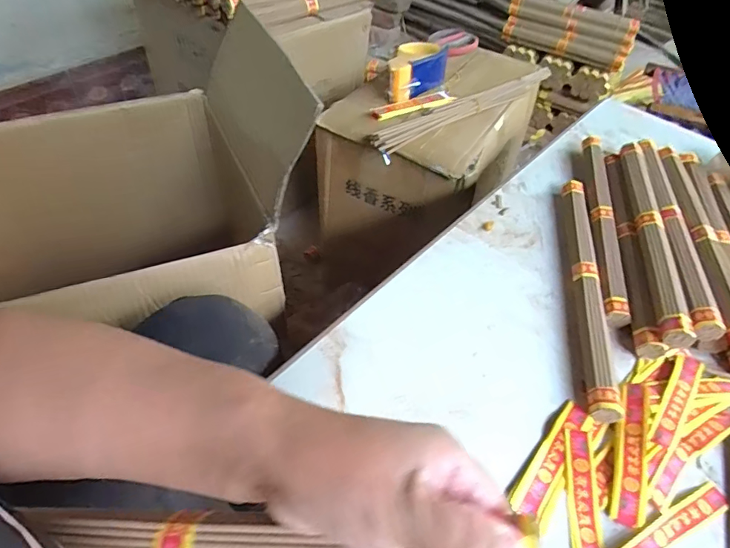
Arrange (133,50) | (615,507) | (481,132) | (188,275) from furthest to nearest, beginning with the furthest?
(133,50)
(481,132)
(188,275)
(615,507)

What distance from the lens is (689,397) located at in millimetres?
421

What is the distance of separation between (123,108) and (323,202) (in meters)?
0.344

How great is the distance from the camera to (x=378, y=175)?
2.544ft

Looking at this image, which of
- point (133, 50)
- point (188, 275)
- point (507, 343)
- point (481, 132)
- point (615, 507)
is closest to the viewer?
point (615, 507)

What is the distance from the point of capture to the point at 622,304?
0.474 meters

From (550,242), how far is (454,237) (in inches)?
4.57

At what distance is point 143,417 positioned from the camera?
214 millimetres

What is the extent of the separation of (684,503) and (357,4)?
3.182 ft

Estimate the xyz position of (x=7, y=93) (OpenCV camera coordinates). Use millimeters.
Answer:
(-850, -430, 1127)

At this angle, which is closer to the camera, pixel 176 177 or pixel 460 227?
pixel 460 227

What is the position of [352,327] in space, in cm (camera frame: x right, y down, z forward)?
(-1.2, 5.2, 45.5)

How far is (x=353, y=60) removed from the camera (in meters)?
1.006

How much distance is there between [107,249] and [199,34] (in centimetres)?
45.2

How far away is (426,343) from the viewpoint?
45.5 cm

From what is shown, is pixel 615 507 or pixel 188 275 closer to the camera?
pixel 615 507

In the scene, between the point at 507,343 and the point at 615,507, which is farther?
the point at 507,343

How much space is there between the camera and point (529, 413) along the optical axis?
417 mm

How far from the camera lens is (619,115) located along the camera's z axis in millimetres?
763

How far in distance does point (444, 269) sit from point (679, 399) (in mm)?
244

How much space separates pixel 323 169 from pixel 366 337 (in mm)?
438

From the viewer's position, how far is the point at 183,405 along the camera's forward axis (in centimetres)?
21.5

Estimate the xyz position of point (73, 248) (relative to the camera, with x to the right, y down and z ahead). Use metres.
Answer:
(-0.466, -0.041, 0.758)
